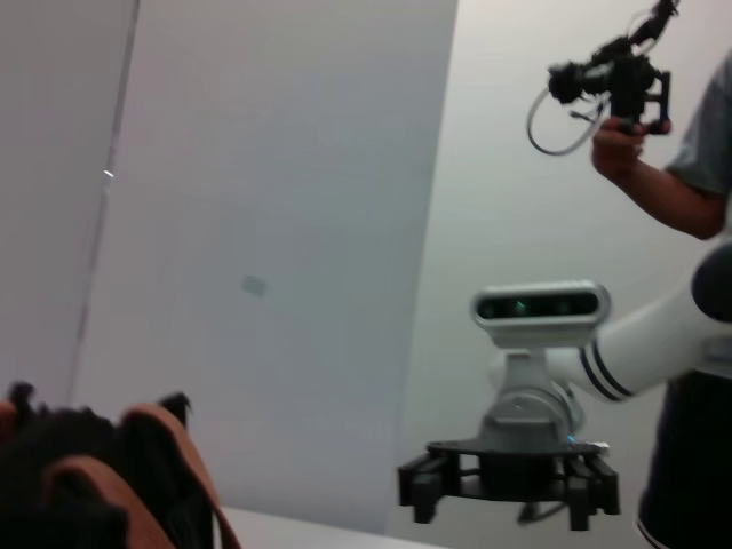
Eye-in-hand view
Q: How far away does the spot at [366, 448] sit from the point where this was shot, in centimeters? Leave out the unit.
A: 81.5
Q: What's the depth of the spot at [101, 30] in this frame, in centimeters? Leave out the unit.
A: 78.4
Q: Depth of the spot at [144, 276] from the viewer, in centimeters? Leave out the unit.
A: 82.4
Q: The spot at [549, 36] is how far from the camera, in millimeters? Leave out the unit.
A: 2014
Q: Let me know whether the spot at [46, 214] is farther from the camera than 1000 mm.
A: No
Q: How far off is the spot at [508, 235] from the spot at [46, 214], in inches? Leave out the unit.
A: 57.9
